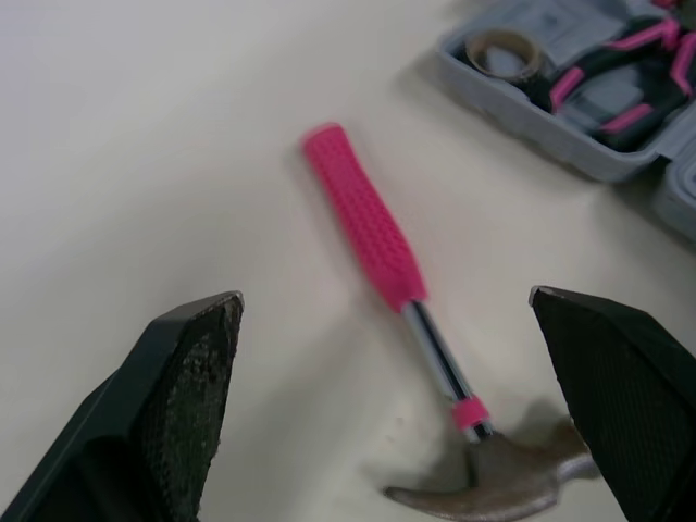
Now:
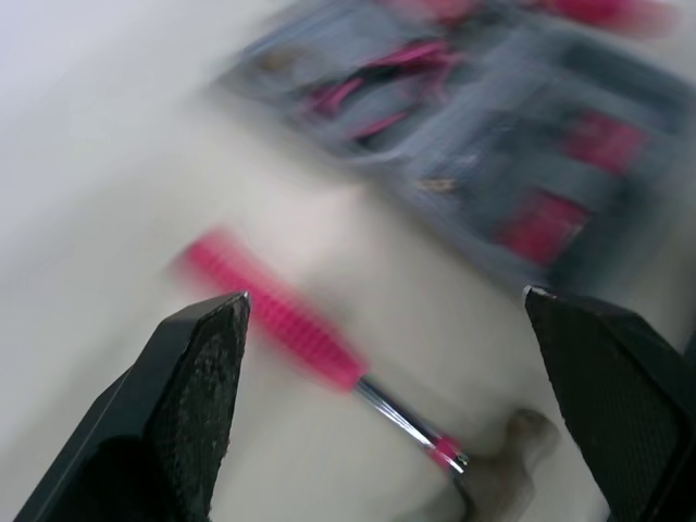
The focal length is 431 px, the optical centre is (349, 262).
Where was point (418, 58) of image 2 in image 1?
[645, 42]
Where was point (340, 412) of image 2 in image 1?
hidden
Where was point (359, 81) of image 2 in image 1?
[578, 71]
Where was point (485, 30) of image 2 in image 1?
out of view
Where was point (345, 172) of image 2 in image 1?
[573, 177]
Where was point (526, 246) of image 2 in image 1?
out of view
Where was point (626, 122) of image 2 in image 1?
out of view
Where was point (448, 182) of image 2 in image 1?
out of view
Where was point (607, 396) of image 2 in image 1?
on the gripper
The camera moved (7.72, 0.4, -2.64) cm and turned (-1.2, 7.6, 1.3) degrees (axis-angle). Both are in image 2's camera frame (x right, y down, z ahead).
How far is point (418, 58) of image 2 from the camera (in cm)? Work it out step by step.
Match in image 1: (645, 42)
Lens distortion: small
Corrected for the turn = (645, 42) rotated by (1.2, -7.6, -1.3) degrees = (565, 42)
Disparity in x = 565 - 418 = 147 px
Pixels from centre = 565 - 349 = 216 px
Depth = (focal length · move right - pixels from centre · move ahead) / disparity = (431 · 7.72 - 216 · (-2.64)) / 147 = (3327.32 - (-570.24)) / 147 = 3897.56 / 147 = 26.5 cm
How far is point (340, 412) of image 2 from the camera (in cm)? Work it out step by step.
Match in image 1: hidden, so can't triangulate
Depth by eye ≈ 17.6 cm
